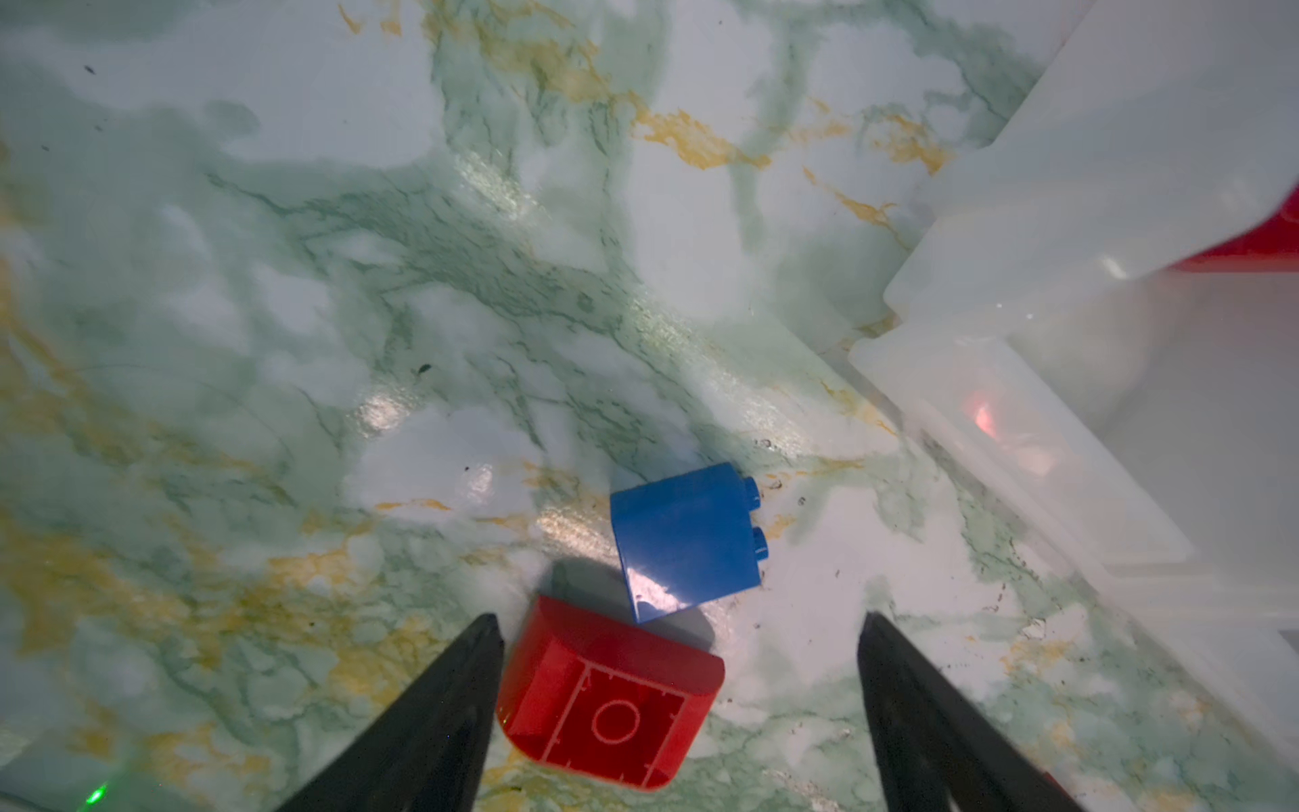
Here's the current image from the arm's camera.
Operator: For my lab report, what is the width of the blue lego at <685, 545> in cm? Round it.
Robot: ~4 centimetres
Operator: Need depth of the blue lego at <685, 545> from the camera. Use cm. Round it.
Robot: ~13 centimetres
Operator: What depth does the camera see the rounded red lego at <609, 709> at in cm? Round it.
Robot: ~13 centimetres
